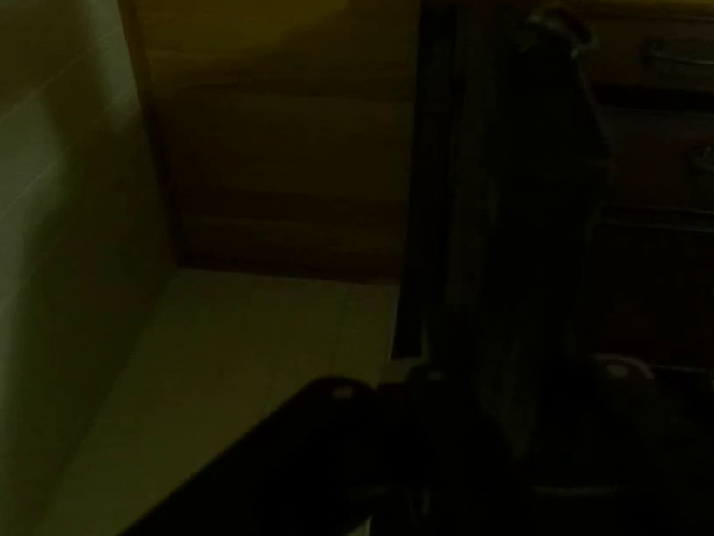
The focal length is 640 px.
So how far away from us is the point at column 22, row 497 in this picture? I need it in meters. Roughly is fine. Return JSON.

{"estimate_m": 0.80}

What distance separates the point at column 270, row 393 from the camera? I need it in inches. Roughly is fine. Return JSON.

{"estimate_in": 39}

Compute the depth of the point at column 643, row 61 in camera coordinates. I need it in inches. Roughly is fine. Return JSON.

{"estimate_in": 23}

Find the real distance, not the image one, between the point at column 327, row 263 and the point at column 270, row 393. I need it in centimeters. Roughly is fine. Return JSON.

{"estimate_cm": 27}

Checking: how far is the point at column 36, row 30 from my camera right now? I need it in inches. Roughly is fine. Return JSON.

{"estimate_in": 29}

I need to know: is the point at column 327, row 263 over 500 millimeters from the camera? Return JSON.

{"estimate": true}

